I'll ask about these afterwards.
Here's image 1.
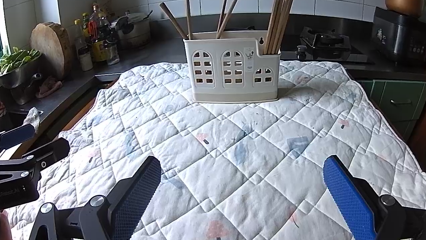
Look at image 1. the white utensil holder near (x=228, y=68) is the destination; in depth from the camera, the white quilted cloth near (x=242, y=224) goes farther
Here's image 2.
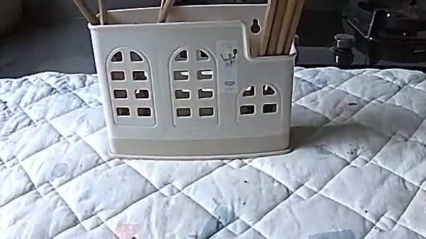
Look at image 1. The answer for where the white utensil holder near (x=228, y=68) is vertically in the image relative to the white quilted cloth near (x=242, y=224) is up.
